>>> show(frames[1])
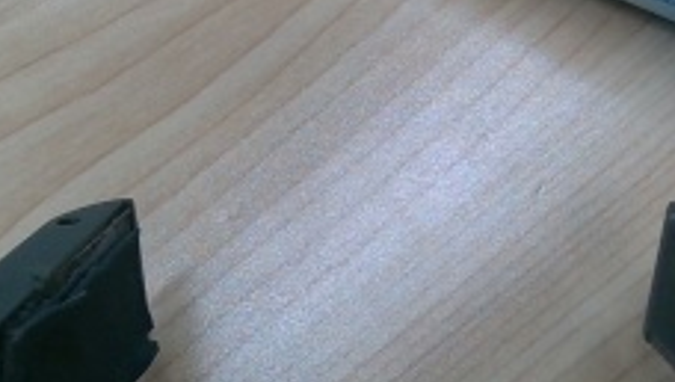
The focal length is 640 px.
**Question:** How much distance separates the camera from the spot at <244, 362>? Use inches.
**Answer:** around 4.2 in

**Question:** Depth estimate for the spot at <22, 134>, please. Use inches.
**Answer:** around 5.0 in

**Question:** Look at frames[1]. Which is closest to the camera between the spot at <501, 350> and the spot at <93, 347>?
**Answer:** the spot at <93, 347>

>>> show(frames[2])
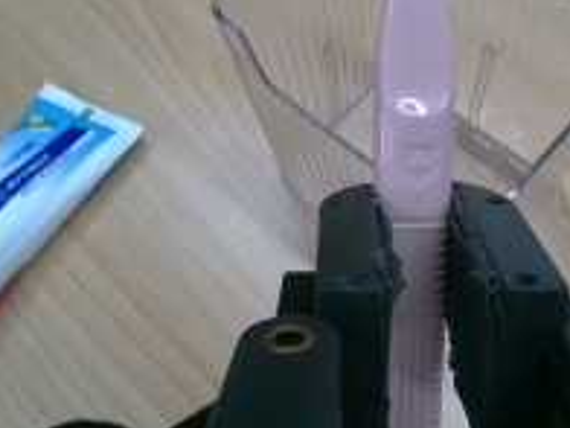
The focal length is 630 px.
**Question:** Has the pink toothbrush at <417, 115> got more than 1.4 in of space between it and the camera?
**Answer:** yes

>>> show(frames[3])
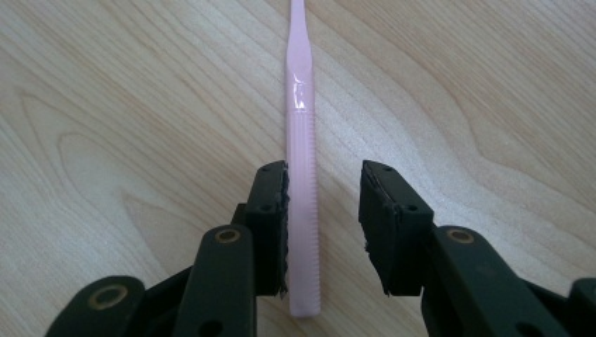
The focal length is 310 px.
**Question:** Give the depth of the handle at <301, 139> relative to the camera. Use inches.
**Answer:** around 5.3 in

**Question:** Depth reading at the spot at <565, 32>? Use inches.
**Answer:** around 5.5 in

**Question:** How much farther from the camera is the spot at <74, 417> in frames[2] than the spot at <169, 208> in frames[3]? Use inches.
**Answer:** 4.7 in

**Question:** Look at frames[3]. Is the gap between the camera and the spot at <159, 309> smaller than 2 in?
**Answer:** no

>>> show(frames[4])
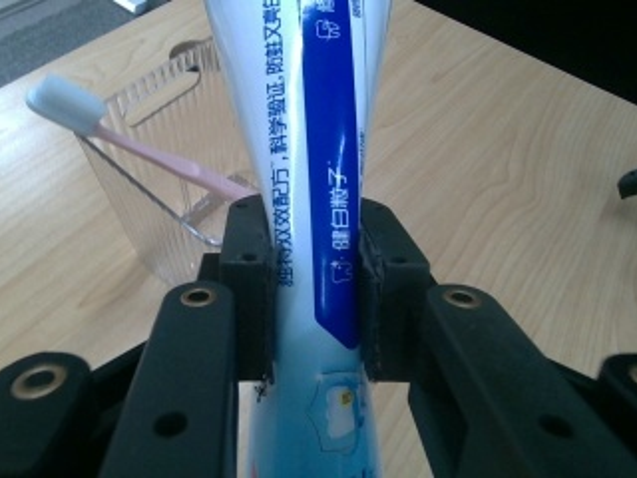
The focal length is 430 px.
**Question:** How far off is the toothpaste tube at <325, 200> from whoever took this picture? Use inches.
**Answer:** around 3.5 in

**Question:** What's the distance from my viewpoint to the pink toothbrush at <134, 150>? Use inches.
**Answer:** around 7.8 in

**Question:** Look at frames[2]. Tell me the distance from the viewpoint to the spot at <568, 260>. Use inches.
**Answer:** around 9.8 in

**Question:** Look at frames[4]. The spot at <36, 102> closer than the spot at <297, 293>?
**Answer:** no

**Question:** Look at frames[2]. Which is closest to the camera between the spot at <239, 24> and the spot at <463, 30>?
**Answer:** the spot at <239, 24>

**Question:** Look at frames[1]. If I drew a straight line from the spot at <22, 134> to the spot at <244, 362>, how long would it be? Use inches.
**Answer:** around 2.5 in

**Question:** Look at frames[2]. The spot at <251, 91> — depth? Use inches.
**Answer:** around 8.7 in

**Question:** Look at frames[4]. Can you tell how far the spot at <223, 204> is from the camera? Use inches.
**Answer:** around 12.2 in

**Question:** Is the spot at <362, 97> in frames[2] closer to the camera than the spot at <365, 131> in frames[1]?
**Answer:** no

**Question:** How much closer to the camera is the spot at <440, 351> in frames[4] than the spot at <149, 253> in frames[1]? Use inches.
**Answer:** 1.8 in

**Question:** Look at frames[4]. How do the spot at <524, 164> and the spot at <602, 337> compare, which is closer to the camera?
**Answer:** the spot at <602, 337>

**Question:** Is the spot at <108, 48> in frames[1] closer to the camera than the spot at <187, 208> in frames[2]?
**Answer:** yes

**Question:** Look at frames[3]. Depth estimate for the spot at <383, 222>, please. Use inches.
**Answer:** around 3.2 in

